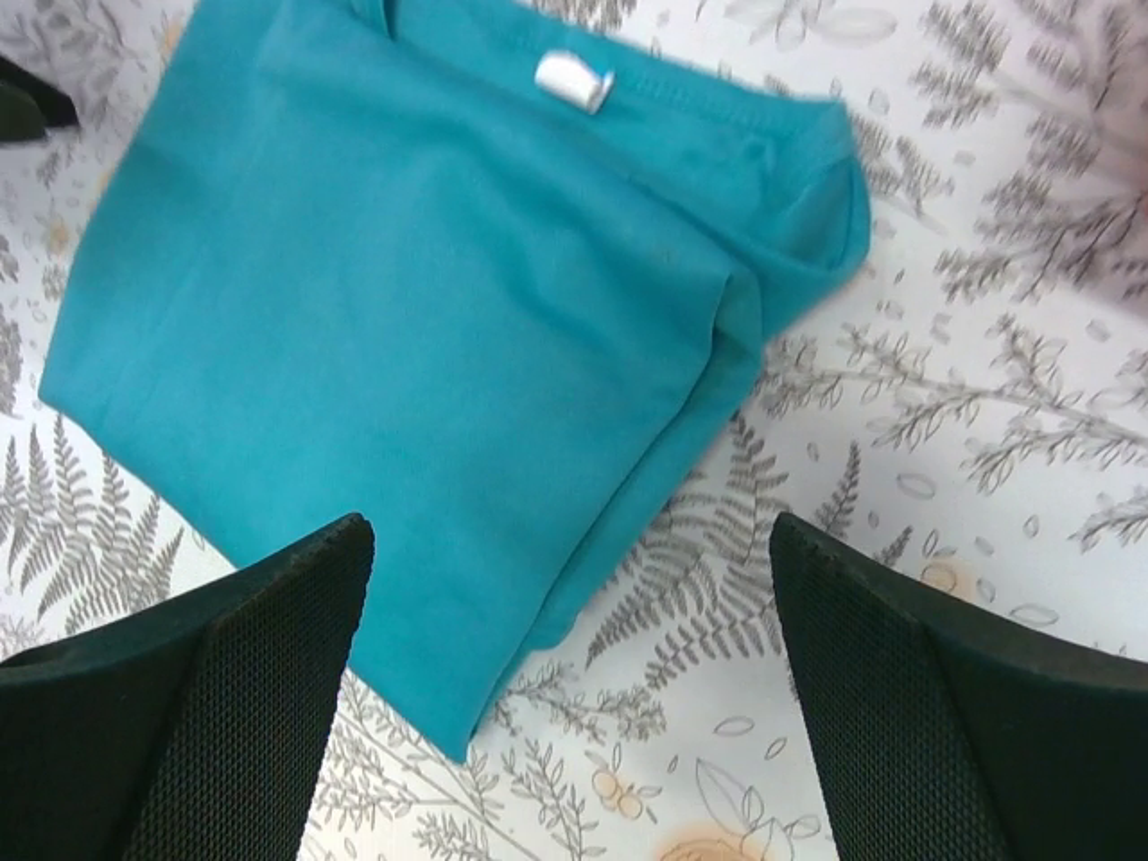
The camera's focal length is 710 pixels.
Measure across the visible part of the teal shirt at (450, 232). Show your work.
Real size ≈ 22.5 cm
Opposite edges: (207, 538), (604, 40)
Size in pixels = sqrt((604 - 207)^2 + (538 - 40)^2) = 637 px
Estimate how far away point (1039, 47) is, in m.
0.188
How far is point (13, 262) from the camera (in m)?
0.346
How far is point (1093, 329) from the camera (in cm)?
18.3
